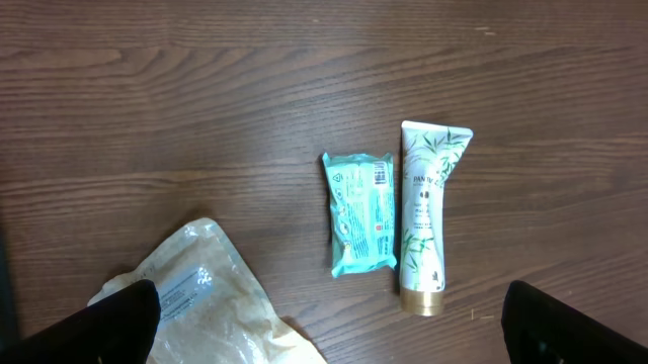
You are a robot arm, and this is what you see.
How far off is the green packet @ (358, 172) from whoever took this picture? (in inches) Leave out the unit.
Answer: 14
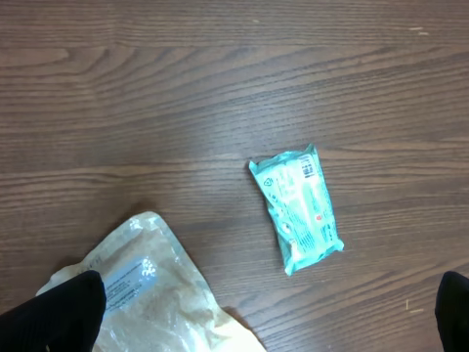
How far off is the green packet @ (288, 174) from whoever took this picture? (in inches) Leave out the unit.
Answer: 14
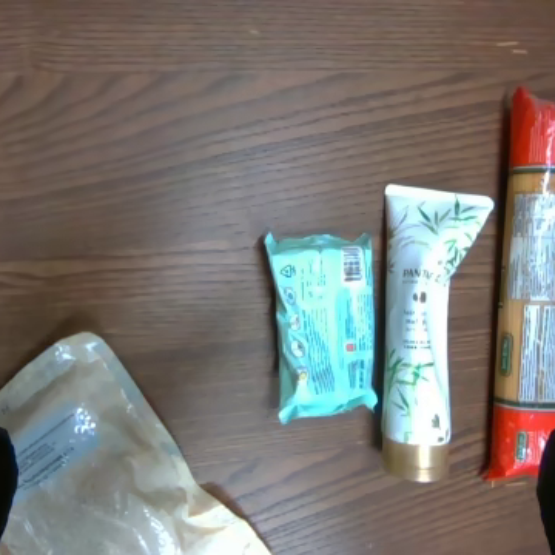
How far off is the green packet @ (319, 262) from whoever took this picture? (in inches) Leave out the unit.
Answer: 14
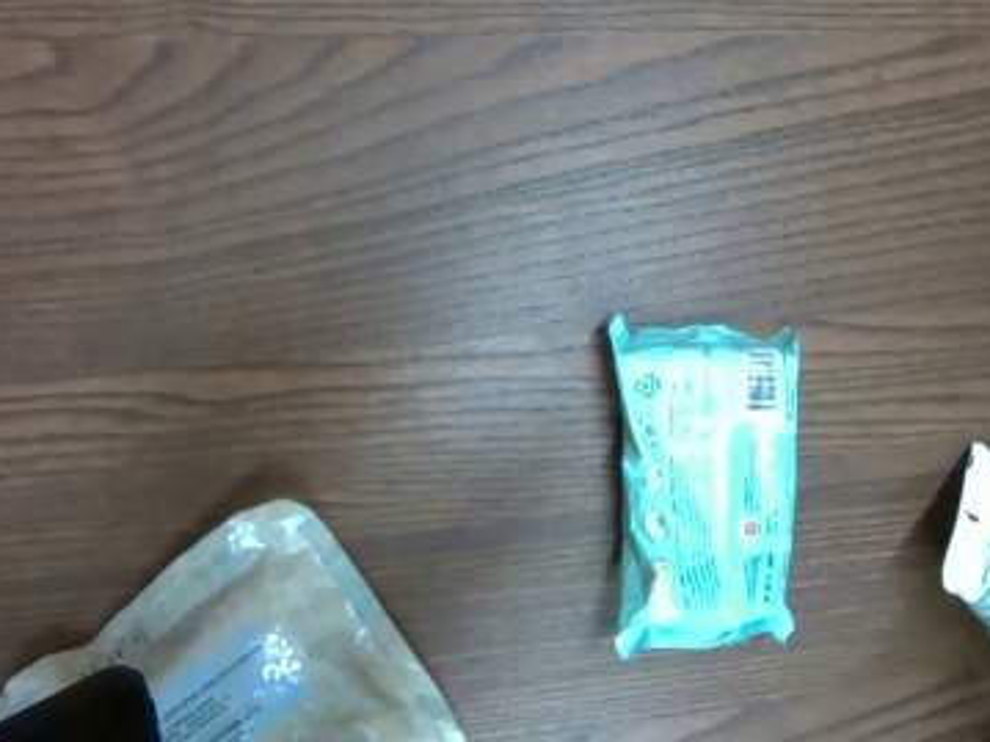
How far off is the teal packet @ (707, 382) from whoever took this picture? (in inches) Leave out the unit.
Answer: 14
